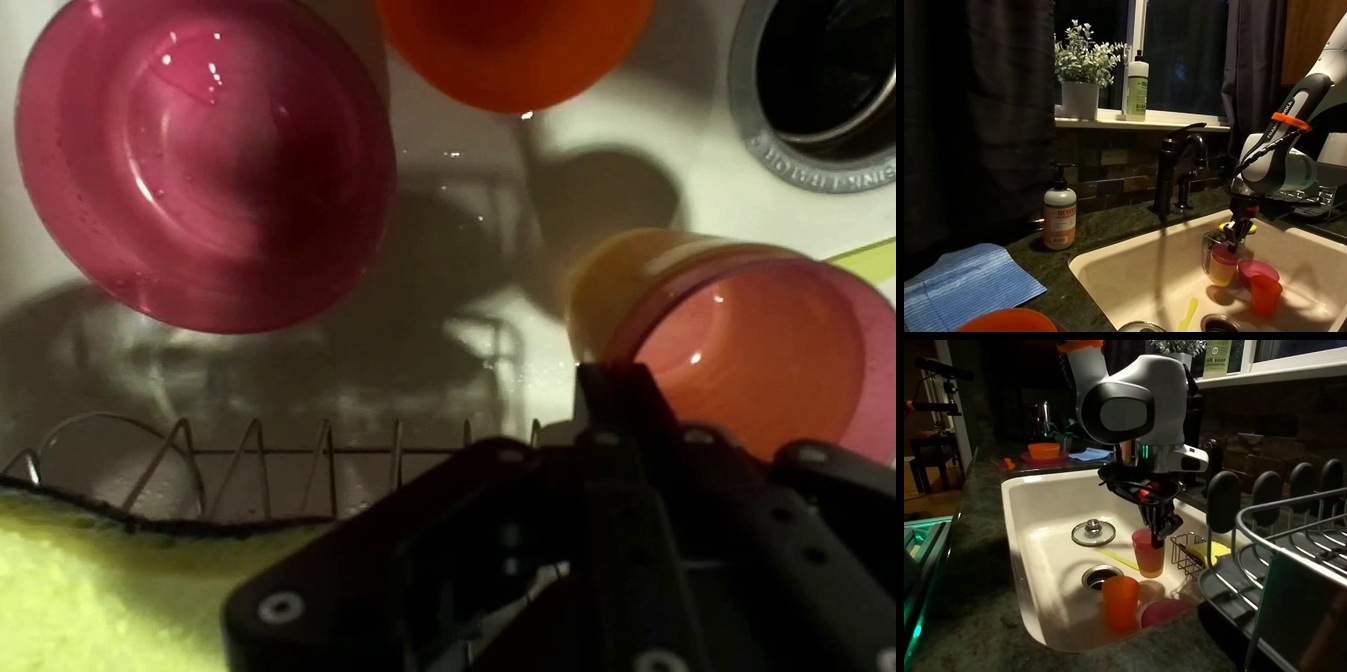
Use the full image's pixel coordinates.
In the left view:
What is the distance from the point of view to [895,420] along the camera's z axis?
0.565 ft

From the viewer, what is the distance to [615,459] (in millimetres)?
118

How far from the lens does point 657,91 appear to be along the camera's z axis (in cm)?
27.1

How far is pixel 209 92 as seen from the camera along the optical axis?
262 millimetres

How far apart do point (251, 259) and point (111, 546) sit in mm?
153

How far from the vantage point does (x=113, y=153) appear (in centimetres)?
26.4

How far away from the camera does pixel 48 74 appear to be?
0.22 meters

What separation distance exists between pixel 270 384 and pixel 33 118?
0.437ft

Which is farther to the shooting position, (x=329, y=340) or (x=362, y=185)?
(x=329, y=340)

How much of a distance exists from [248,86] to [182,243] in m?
0.07

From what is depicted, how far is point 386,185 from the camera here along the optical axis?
0.26 meters

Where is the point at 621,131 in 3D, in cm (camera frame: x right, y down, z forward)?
(7.1, -8.3, 27.7)

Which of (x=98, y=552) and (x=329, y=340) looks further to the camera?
(x=329, y=340)

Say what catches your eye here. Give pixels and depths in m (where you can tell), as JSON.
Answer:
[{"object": "orange cup", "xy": [517, 57]}, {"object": "pink cup", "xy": [881, 393], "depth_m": 0.173}, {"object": "yellow cup", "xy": [620, 281], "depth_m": 0.190}, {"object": "pink bowl", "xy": [200, 188], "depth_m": 0.275}]

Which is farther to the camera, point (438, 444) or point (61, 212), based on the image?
point (438, 444)

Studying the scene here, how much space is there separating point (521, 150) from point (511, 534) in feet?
0.64

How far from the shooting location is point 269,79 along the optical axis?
26.0 cm

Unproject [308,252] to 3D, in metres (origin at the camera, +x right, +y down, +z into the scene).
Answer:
(-0.057, -0.034, 0.284)
